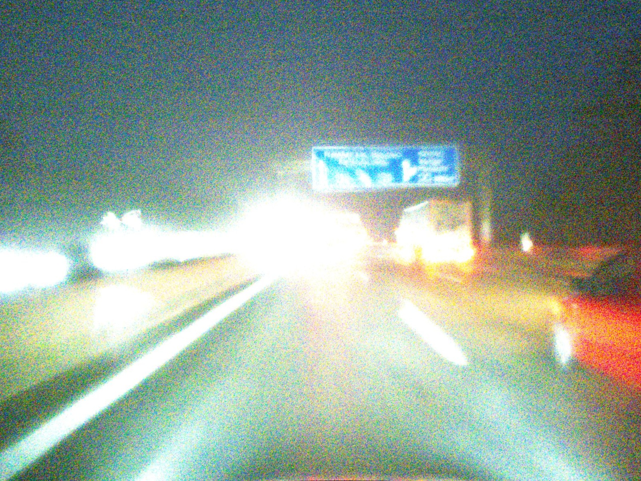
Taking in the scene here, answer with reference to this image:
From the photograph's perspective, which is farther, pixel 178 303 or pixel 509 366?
pixel 178 303

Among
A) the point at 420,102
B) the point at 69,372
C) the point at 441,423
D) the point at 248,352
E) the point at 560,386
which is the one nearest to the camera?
the point at 441,423

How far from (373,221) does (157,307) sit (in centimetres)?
4615

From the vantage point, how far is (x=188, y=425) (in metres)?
5.61

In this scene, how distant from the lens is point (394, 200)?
5792 centimetres

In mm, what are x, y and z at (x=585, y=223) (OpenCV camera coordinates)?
(15622, -988, 37753)

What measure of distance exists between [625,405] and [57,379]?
602 centimetres

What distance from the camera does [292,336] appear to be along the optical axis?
34.6ft

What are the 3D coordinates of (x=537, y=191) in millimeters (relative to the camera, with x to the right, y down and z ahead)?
(24823, -5355, 73417)

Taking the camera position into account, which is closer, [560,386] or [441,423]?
[441,423]

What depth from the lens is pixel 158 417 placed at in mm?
5810

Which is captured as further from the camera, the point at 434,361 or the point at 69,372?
the point at 434,361

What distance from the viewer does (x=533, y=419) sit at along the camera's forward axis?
580 cm

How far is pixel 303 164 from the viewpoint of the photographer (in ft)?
190

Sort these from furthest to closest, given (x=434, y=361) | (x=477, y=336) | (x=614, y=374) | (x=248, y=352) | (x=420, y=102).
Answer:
1. (x=420, y=102)
2. (x=477, y=336)
3. (x=248, y=352)
4. (x=434, y=361)
5. (x=614, y=374)

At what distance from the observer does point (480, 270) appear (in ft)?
127

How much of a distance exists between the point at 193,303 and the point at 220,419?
954cm

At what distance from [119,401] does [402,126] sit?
53.0m

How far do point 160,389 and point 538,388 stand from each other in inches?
161

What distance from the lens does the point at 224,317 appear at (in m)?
13.6

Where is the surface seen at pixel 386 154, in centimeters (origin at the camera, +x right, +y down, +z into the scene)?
(591, -733, 5780)

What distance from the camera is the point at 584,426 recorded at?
216 inches

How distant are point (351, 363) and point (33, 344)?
3.74 m
